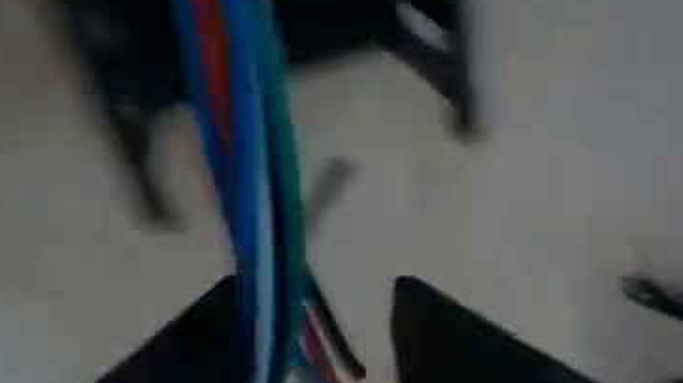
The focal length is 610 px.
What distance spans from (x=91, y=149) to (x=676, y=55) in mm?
130

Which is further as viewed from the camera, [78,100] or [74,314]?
[74,314]

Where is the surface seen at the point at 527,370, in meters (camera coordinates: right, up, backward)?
(0.021, -0.020, -0.073)

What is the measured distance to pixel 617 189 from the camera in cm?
16.3

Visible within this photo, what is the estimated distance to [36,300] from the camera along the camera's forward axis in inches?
5.37

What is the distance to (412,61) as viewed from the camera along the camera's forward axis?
0.427ft

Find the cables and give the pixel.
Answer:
(246, 136)

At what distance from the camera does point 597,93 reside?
0.147 metres

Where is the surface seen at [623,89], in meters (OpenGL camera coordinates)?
(0.063, 0.023, -0.148)

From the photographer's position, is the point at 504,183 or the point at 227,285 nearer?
the point at 227,285

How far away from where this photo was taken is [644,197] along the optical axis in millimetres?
166

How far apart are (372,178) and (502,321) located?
0.064m

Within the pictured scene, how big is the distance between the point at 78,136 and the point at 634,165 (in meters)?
0.131

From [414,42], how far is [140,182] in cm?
6.4

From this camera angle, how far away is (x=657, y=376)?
0.677ft

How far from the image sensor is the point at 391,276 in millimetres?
159

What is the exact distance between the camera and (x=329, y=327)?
162mm
